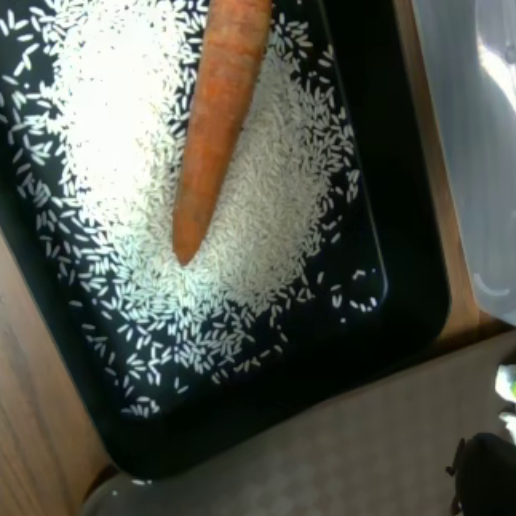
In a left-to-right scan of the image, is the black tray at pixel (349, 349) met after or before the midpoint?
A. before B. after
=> B. after
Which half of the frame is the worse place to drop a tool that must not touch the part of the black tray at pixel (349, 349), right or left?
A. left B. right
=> B. right
